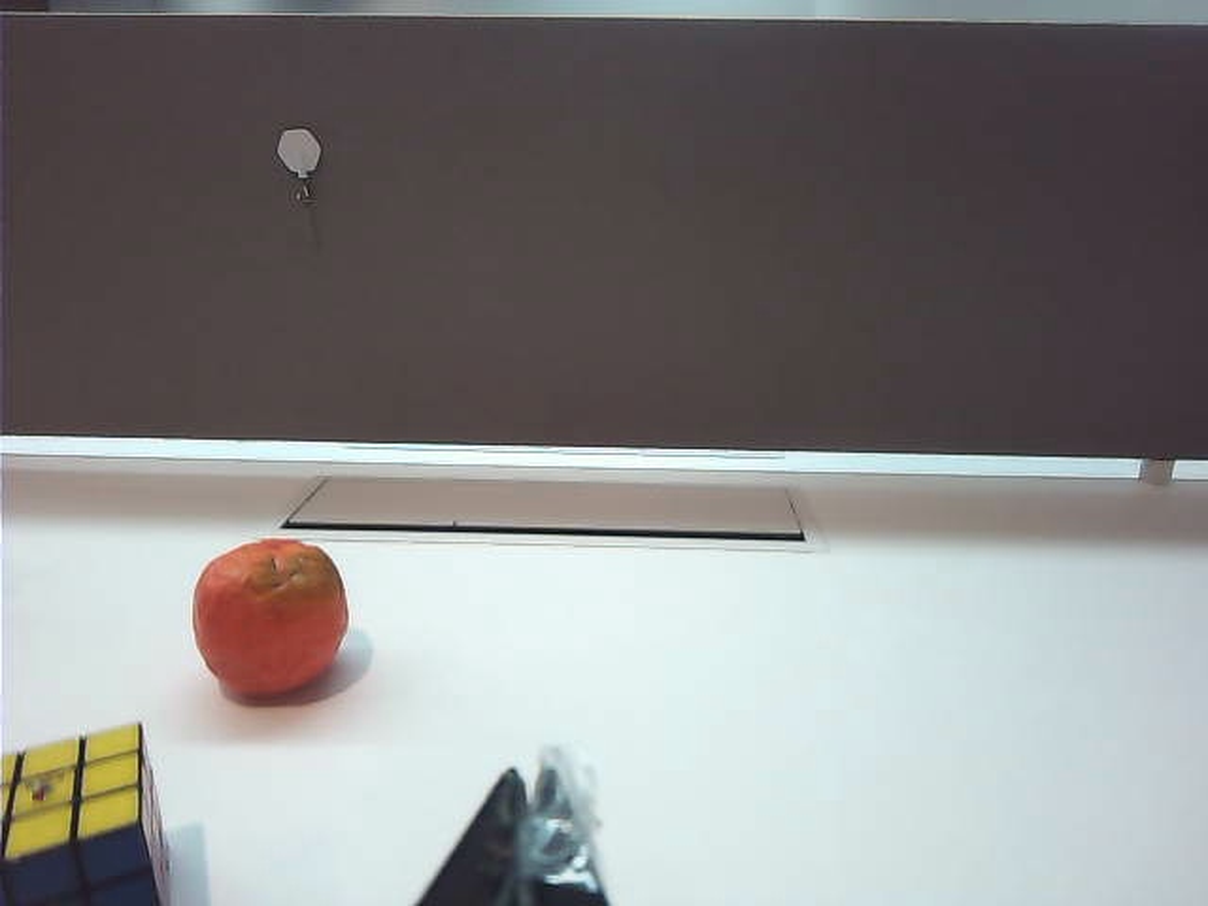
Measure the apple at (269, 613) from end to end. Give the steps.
Real span: about 7.3 cm
Edges: (251, 542), (288, 689)
Span in pixels = sqrt((288 - 251)^2 + (689 - 542)^2) = 152 px
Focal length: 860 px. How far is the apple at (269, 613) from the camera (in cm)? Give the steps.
Distance = focal length * real span / span in pixels = 860 * 7.3 / 152 = 41.3 cm
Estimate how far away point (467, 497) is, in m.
0.664
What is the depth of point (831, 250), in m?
0.648
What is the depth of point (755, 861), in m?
0.331
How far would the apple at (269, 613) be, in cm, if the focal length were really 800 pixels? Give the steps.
Distance = focal length * real span / span in pixels = 800 * 7.3 / 152 = 38.4 cm
